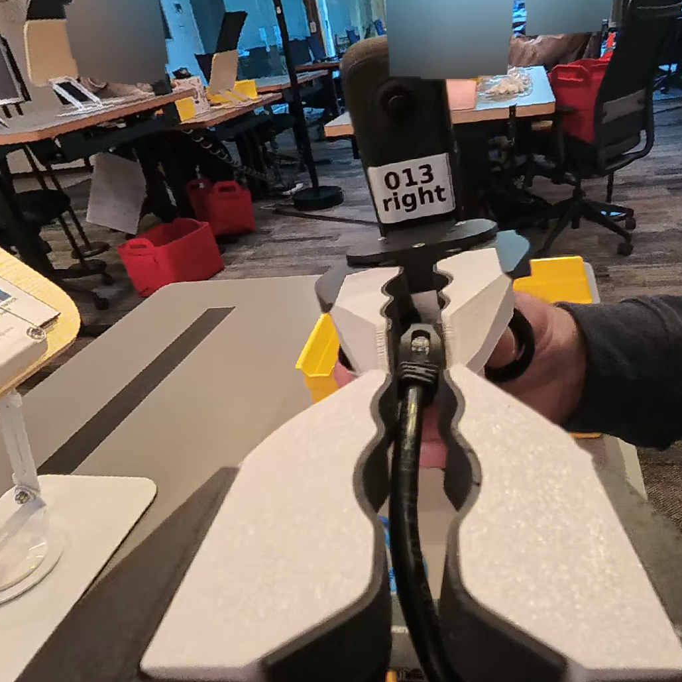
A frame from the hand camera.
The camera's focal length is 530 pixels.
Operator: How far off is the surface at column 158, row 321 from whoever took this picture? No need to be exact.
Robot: That's 92 cm.
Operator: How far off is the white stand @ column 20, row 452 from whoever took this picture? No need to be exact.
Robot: That's 51 cm.
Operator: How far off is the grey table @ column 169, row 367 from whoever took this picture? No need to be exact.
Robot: That's 78 cm.
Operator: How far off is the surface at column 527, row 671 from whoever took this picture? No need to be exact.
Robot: That's 6 cm.
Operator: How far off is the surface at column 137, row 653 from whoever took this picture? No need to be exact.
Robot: That's 6 cm.
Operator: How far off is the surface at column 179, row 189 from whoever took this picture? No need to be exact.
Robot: That's 370 cm.
